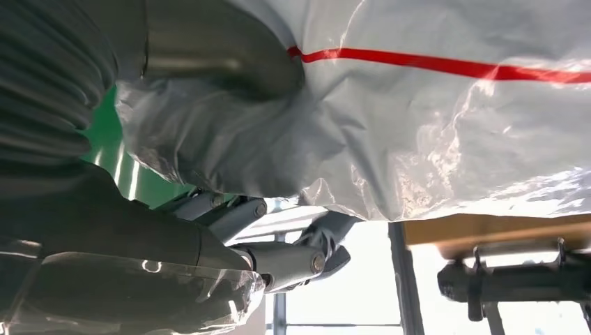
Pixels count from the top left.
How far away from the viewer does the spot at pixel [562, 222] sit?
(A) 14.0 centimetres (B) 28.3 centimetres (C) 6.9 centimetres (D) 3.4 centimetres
B
